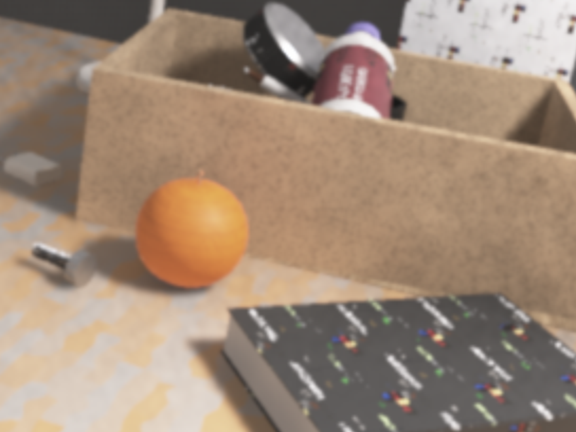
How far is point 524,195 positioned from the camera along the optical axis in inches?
29.88

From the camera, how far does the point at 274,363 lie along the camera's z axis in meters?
0.598

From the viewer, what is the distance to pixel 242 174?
776 millimetres

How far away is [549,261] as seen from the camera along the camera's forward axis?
77.5 cm

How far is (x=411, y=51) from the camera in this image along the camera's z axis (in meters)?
1.017

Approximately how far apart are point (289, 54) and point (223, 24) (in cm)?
13.4

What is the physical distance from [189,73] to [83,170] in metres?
0.251

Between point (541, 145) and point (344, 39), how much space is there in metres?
0.244

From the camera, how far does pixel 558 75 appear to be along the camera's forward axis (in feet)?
3.254

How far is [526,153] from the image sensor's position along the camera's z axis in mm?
748

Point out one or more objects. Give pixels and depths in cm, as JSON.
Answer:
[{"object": "book", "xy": [422, 388], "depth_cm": 60.0}, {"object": "can", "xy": [284, 47], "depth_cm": 87.8}, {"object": "charger", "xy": [30, 168], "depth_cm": 85.1}]

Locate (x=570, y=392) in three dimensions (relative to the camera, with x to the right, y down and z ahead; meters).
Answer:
(0.163, 0.101, 0.625)

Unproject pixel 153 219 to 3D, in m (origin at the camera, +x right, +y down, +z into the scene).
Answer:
(-0.089, 0.002, 0.701)

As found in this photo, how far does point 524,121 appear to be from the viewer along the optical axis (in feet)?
3.253

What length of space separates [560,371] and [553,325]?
0.131 metres
